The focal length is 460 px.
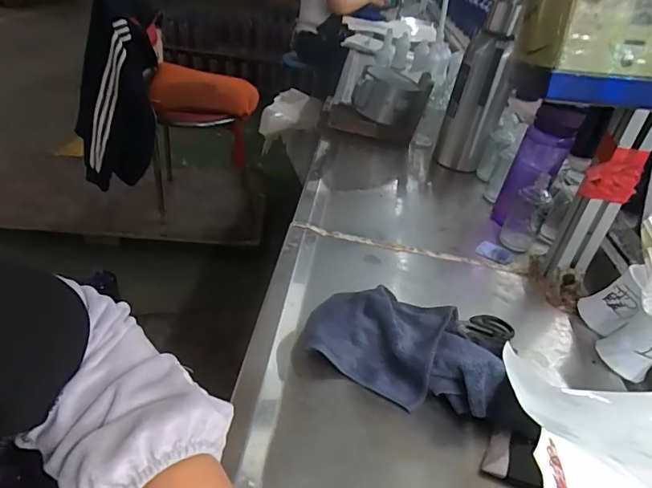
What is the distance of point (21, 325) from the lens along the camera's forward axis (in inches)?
10.33

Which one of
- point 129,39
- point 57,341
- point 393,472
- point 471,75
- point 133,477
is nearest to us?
point 133,477

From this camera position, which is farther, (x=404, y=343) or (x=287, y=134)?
(x=287, y=134)

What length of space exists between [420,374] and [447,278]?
0.25 metres

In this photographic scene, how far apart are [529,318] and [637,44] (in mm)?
349

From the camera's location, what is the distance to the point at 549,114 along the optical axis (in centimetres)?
70.6

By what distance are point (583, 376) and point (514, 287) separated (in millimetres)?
163

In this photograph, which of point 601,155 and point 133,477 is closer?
point 133,477

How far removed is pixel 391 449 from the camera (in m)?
0.41

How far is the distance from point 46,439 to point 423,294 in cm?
48.7

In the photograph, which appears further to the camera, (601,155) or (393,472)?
(601,155)

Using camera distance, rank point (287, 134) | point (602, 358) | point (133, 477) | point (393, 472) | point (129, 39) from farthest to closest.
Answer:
1. point (287, 134)
2. point (129, 39)
3. point (602, 358)
4. point (393, 472)
5. point (133, 477)

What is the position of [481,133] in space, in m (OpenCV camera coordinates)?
(0.317, -0.226, 0.934)

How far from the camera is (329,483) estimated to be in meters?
0.37

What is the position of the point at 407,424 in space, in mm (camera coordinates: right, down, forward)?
(78, 173, 438)

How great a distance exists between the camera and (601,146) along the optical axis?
0.57 meters

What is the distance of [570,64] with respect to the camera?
0.46 m

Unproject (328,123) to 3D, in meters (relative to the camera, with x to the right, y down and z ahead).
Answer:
(0.006, -0.273, 1.032)

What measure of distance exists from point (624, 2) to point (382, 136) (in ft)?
2.07

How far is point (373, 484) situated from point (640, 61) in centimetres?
48.0

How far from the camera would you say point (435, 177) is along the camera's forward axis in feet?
3.29

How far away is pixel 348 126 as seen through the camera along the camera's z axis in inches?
40.89

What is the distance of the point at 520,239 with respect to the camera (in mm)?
750
